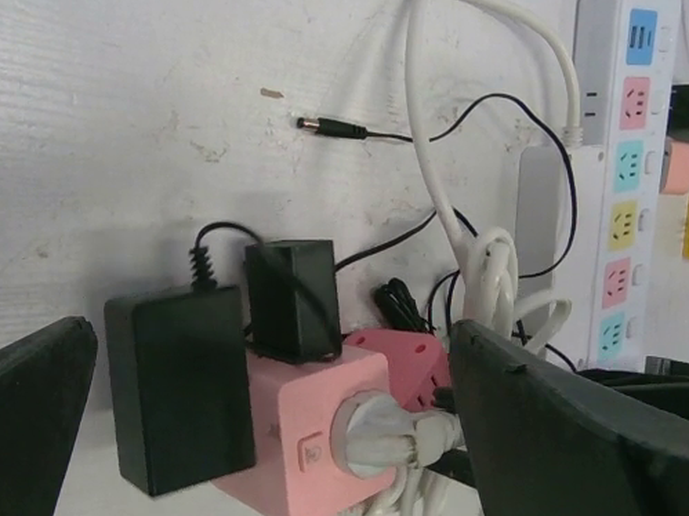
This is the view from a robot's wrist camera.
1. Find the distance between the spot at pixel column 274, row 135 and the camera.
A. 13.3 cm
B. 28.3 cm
B. 28.3 cm
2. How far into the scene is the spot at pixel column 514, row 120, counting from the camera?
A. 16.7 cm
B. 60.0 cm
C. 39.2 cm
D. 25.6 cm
C. 39.2 cm
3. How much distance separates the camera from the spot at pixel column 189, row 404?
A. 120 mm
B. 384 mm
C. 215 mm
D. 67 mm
C. 215 mm
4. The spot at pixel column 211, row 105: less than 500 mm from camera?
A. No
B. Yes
B. Yes
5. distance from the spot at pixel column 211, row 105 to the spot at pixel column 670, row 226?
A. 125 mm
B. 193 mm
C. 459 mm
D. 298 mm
C. 459 mm
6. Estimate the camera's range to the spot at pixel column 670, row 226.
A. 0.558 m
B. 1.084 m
A. 0.558 m
